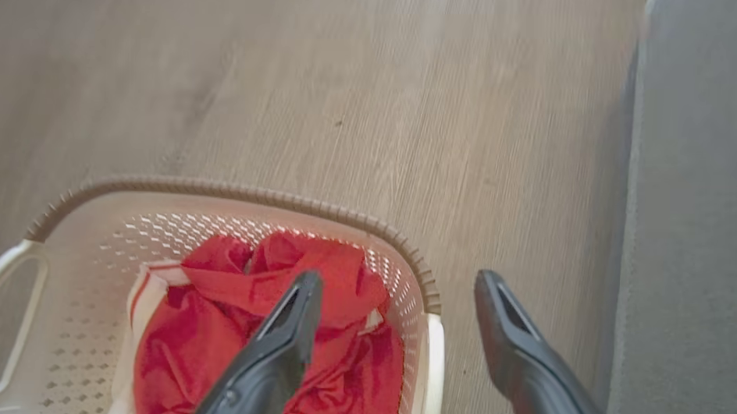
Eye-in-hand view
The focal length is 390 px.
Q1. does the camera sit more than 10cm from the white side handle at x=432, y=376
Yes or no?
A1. yes

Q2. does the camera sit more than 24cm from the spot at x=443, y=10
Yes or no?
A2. yes

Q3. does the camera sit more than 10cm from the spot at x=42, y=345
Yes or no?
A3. yes

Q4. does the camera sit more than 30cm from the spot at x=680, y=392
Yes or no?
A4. no

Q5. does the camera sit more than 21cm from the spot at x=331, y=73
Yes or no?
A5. yes

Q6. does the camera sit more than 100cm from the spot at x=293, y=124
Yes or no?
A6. no

